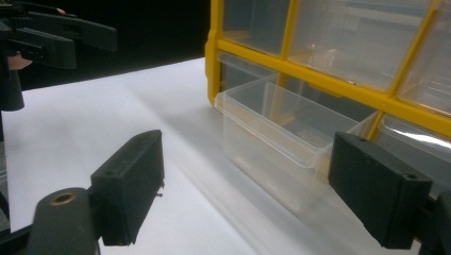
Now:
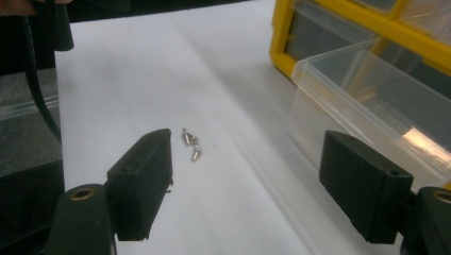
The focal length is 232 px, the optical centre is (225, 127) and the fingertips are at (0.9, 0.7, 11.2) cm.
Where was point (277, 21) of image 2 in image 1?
[209, 71]
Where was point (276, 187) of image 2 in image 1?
[223, 204]
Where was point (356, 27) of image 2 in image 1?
[263, 68]
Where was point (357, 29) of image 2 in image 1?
[264, 69]
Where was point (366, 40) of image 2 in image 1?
[269, 75]
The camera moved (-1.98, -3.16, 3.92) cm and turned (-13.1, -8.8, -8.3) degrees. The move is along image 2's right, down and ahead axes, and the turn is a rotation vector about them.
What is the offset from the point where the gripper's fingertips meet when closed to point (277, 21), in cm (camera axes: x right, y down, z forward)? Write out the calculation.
Match in image 1: (209, 71)
Lens distortion: small
Corrected for the turn = (209, 71) rotated by (13.1, 8.8, 8.3) degrees = (258, 11)
Disparity in x = 258 - 277 = -19 px
Pixels from centre = 258 - 225 = 33 px
Depth = (focal length * move right - pixels from centre * move ahead) / disparity = (232 * (-1.98) - 33 * 3.92) / (-19) = (-459.36 - 129.36) / (-19) = -588.72 / (-19) = 31.0 cm
Right of the camera = (x - centre x) * depth / focal length = (277 - 225) * 31.0 / 232 = 6.9 cm
Down from the camera = (y - centre y) * depth / focal length = (21 - 127) * 31.0 / 232 = -14.2 cm
From the fingertips = (right, down, depth) - fingertips = (6.9, -14.2, 31.0) - (0.9, 0.7, 11.2) = (6.0, -14.9, 19.8) cm
Between the fingers? no
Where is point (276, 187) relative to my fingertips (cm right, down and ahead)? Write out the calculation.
Match in image 1: (223, 204)
Lens distortion: small
Corrected for the turn = (223, 204) rotated by (13.1, 8.8, 8.3) degrees = (251, 150)
Disparity in y = 150 - 187 = -37 px
Pixels from centre = 150 - 127 = 23 px
Depth = (focal length * move down - pixels from centre * move ahead) / disparity = (232 * (-3.16) - 23 * 3.92) / (-37) = (-733.12 - 90.16) / (-37) = -823.28 / (-37) = 22.3 cm
Right of the camera = (x - centre x) * depth / focal length = (276 - 225) * 22.3 / 232 = 4.9 cm
Down from the camera = (y - centre y) * depth / focal length = (187 - 127) * 22.3 / 232 = 5.8 cm
From the fingertips = (right, down, depth) - fingertips = (4.9, 5.8, 22.3) - (0.9, 0.7, 11.2) = (4.0, 5.1, 11.1) cm
Between the fingers? no
